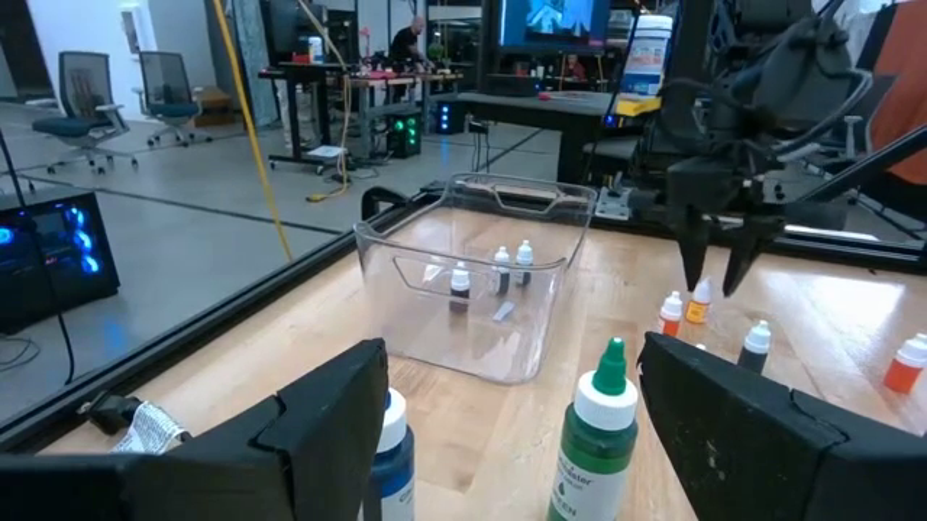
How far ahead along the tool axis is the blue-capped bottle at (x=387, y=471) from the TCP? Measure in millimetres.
I'd say 64 millimetres.
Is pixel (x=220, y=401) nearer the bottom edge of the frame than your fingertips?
Yes.
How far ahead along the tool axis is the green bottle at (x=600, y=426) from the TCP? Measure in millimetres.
I'd say 76 millimetres.
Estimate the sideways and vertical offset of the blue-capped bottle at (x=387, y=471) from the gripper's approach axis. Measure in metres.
Move 0.045 metres to the left and 0.099 metres down.
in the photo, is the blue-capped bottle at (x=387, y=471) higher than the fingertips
No.
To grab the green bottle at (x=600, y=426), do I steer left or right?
I'm going with right.
